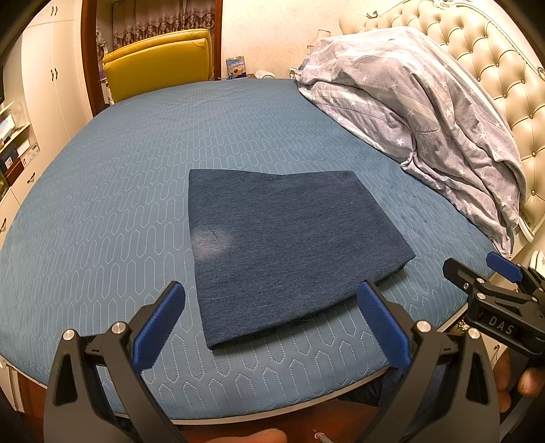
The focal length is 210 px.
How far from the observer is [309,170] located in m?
0.496

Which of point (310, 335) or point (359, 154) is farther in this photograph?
point (359, 154)

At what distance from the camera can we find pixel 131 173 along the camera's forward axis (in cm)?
44.9

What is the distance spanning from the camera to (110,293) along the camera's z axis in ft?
0.787

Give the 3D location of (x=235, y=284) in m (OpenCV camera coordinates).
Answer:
(-0.042, 0.074, 0.240)

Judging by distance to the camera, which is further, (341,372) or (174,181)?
(174,181)

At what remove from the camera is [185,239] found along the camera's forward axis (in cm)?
32.6

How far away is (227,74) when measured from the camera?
1.810m

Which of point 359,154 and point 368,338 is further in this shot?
point 359,154

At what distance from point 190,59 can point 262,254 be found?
1.651 meters

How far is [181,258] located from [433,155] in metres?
0.704

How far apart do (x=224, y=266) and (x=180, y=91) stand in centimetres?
133.6

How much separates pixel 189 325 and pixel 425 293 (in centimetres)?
38.6

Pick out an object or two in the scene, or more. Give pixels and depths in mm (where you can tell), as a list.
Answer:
- blue quilted bed (119, 191): 400 mm
- tufted cream headboard (494, 68)
- yellow armchair (160, 65): 1073 mm
- grey star-print duvet (426, 112): 421 mm

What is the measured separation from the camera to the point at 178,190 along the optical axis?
41.0 cm

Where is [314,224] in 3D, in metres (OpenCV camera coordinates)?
(0.067, 0.004, 0.317)

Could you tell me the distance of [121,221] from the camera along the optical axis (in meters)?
0.337

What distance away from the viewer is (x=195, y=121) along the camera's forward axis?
681 mm
